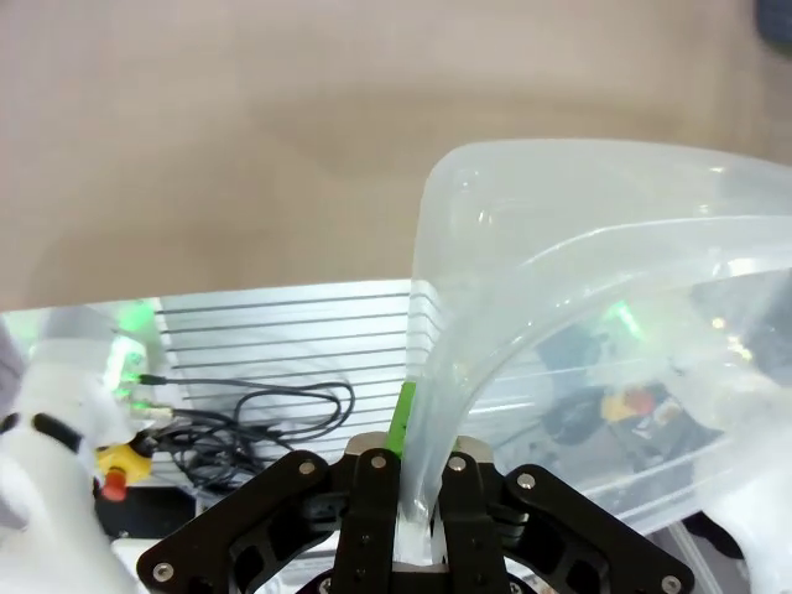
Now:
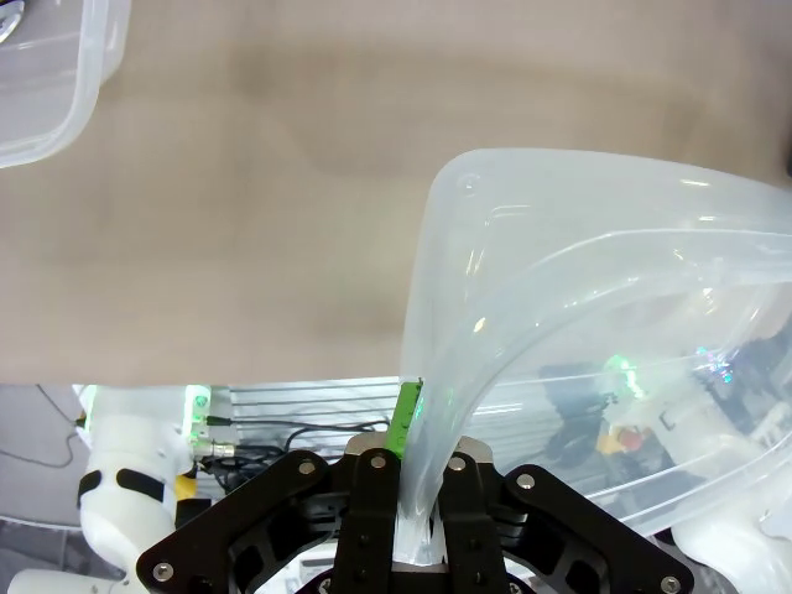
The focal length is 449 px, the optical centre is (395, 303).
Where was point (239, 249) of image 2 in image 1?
[108, 131]
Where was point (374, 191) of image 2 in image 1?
[231, 48]
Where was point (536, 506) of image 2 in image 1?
on the gripper
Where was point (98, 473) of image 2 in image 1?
[16, 415]
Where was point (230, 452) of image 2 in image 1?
[174, 420]
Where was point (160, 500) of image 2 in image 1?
[75, 452]
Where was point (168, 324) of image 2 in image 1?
[55, 229]
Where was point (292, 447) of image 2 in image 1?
[247, 420]
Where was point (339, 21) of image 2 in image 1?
out of view
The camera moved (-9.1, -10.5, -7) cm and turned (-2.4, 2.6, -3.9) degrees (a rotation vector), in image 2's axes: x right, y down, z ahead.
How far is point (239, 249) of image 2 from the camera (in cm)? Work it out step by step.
In image 1: (108, 131)
Lens distortion: too large to triangulate
Estimated depth ≈ 30.8 cm
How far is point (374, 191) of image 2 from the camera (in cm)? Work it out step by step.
In image 1: (231, 48)
Lens distortion: too large to triangulate
Estimated depth ≈ 30.3 cm
